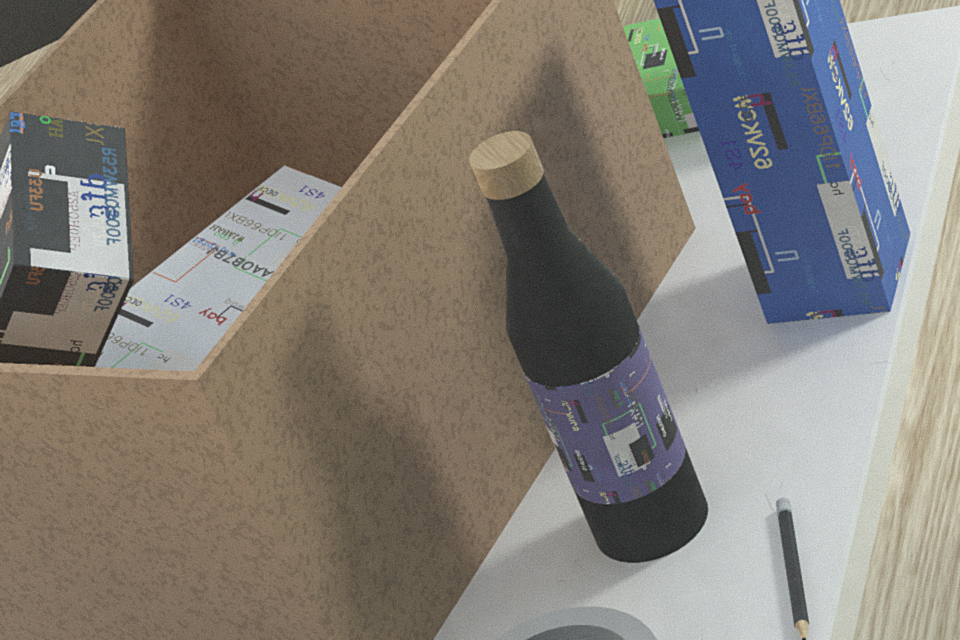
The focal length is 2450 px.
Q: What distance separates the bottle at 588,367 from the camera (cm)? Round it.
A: 115 cm
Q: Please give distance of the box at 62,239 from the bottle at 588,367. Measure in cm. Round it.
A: 26 cm
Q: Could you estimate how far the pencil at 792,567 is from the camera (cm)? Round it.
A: 117 cm
